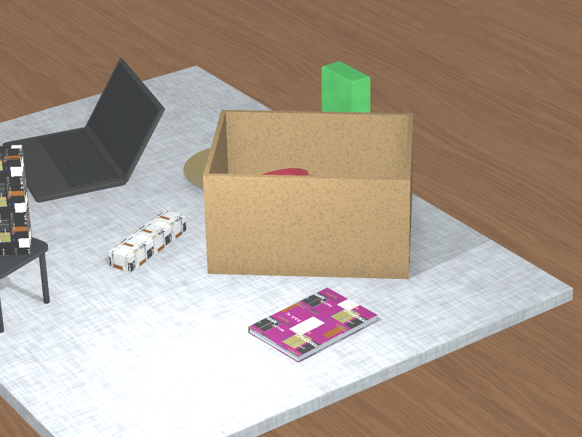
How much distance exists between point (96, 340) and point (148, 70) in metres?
3.278

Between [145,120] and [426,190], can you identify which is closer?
[145,120]

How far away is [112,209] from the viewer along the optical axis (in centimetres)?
359.8

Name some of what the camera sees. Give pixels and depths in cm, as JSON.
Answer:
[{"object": "box", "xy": [147, 241], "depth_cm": 339.8}, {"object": "book", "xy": [312, 324], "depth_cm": 315.7}]

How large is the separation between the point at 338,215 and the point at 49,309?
589mm

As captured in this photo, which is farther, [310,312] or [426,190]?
[426,190]

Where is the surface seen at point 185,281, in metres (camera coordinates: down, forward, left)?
(0.125, 3.329, 0.208)

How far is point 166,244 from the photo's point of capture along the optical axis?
3.453m

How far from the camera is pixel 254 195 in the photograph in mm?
3259

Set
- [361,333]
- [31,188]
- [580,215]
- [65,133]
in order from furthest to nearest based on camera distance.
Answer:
1. [580,215]
2. [65,133]
3. [31,188]
4. [361,333]

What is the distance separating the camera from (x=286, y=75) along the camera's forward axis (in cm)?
625.9

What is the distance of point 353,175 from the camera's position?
139.64 inches

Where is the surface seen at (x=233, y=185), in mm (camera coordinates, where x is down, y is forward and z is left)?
(-64, 3252, 112)

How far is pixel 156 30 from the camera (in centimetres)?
666.2

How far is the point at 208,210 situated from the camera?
10.775 feet

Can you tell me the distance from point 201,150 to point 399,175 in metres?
0.531

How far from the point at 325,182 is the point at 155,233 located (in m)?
0.406

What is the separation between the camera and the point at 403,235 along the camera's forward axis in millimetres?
3274
